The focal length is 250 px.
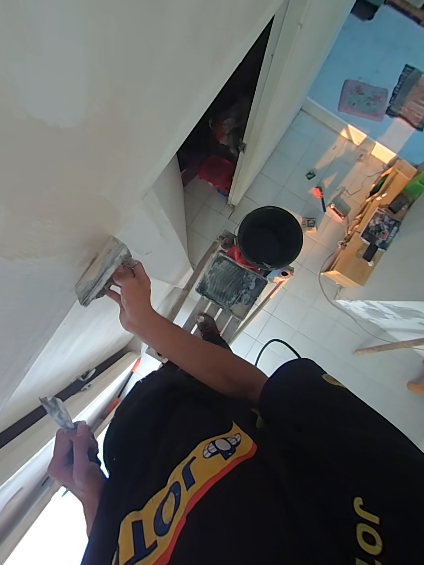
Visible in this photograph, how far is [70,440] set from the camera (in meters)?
0.397

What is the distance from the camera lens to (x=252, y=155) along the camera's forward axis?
160.1 cm

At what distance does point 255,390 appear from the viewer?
0.417m

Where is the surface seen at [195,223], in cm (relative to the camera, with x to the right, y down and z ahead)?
(-16.4, -58.8, 246.4)

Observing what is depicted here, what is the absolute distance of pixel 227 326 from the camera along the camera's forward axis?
1.493m

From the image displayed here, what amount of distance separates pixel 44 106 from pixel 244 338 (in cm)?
229.2

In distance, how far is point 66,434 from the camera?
0.402m

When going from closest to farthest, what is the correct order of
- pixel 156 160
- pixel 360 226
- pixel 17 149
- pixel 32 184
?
pixel 17 149, pixel 32 184, pixel 156 160, pixel 360 226

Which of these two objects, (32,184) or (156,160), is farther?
(156,160)

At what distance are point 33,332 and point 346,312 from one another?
2.643m

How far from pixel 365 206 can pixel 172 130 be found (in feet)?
8.139

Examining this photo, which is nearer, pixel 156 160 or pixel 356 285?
pixel 156 160

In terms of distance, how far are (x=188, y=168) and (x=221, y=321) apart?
1.589m

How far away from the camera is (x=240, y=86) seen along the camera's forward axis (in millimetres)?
1956

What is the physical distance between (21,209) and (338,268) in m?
2.462

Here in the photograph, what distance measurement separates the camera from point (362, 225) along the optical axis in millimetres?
2262

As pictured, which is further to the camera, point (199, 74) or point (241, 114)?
point (241, 114)

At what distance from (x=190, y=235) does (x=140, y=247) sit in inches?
72.35

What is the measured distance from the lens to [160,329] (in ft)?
1.441

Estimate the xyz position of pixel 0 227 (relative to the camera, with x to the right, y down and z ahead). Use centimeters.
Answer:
(-22.1, -5.7, 25.9)

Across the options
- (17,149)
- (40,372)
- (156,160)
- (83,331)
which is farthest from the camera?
(83,331)

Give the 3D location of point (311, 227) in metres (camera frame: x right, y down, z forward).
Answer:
(1.029, -0.573, 2.568)

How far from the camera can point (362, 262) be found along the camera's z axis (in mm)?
2113
